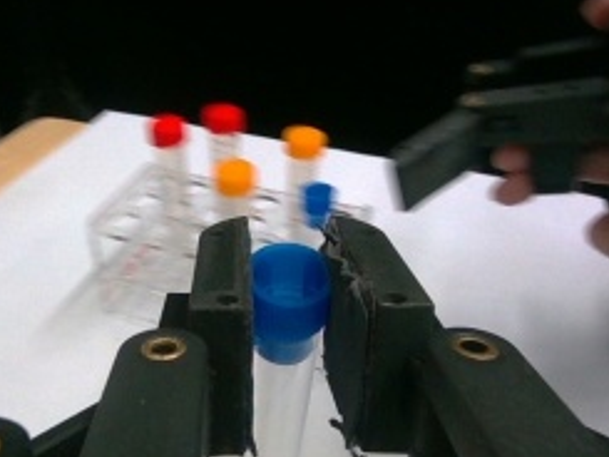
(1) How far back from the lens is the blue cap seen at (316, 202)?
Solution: 26.5 cm.
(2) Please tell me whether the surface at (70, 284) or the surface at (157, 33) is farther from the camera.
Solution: The surface at (157, 33).
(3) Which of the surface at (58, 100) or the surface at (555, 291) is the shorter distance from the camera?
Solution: The surface at (555, 291).
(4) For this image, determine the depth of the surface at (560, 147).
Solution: 22.1 cm.
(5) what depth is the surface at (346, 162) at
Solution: 52.5 cm.
